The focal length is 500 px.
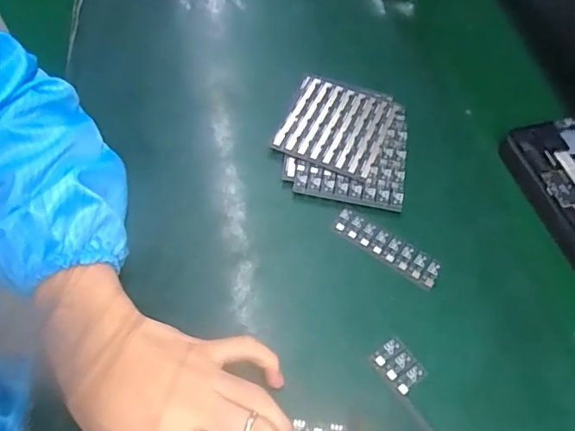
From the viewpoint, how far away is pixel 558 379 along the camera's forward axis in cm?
36.7

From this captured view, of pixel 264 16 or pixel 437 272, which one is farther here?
pixel 264 16

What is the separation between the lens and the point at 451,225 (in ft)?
1.442

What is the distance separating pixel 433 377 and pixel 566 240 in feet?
0.562

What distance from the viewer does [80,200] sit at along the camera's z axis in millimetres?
349

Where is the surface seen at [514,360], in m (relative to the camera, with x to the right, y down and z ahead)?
(0.167, 0.107, 0.371)

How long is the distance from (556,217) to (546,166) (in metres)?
0.050

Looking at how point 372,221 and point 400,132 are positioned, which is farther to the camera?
point 400,132

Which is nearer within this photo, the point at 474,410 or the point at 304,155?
the point at 474,410

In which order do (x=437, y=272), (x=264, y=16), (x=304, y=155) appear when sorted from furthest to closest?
(x=264, y=16) → (x=304, y=155) → (x=437, y=272)

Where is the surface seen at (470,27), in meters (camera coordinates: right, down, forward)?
(0.211, -0.218, 0.583)

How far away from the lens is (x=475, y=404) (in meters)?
0.352

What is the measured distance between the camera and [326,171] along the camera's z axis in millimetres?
451

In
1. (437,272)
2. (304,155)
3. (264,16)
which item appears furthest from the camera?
(264,16)

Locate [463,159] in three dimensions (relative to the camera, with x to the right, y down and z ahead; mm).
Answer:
(171, -55, 490)

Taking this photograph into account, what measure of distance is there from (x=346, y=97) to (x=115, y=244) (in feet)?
0.887

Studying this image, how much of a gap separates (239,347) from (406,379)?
12.3 cm

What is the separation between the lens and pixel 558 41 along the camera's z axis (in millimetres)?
888

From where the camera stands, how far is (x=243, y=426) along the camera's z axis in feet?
0.963

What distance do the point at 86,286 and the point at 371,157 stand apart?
0.265 metres

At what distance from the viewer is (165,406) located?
11.61 inches

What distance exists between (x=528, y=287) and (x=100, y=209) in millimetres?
336

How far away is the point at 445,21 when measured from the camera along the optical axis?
589 mm
